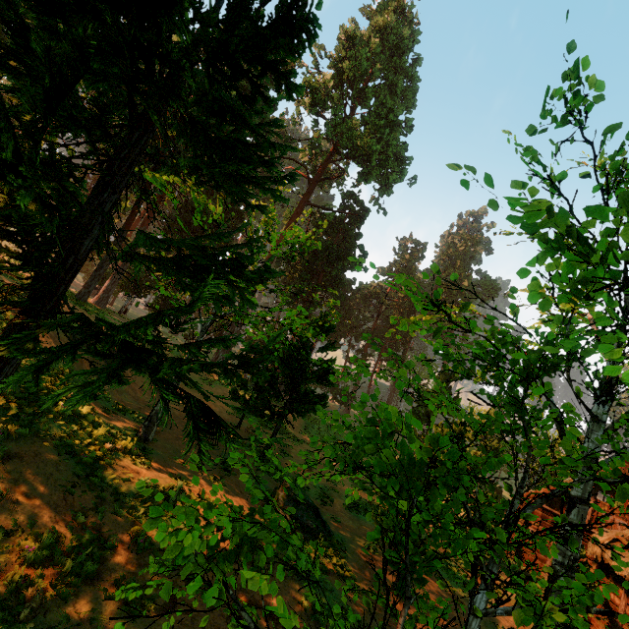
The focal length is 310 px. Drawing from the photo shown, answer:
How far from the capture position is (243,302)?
6.88 meters

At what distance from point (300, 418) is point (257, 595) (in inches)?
981

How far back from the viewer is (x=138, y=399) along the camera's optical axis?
1822 centimetres

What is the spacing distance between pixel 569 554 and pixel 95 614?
918 centimetres

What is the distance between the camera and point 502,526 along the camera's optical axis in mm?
4758

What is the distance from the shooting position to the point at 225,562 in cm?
260

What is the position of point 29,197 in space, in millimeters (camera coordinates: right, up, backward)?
(-3083, 1273, -3408)

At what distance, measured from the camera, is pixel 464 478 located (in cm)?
268

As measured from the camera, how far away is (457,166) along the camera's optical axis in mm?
5262

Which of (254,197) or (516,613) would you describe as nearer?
(516,613)

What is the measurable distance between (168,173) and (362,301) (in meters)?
53.9

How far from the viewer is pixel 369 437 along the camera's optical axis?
104 inches

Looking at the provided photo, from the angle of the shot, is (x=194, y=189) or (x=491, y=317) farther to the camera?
(x=194, y=189)

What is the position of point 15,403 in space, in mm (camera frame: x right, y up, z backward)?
(-8088, -2404, -8500)

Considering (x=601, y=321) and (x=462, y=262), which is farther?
(x=462, y=262)

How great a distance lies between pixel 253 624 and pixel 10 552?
6694 mm

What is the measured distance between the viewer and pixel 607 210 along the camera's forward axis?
409 cm

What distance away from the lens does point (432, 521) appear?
3.23 metres

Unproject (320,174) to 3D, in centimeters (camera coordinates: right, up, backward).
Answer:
(82, 1792, -4025)

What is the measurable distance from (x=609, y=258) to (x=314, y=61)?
43.3 metres

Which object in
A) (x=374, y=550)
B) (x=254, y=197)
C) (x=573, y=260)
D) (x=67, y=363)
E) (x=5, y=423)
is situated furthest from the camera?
(x=374, y=550)

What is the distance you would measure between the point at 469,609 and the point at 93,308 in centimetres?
2651

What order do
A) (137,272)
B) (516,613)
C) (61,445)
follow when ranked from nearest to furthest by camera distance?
(516,613), (137,272), (61,445)
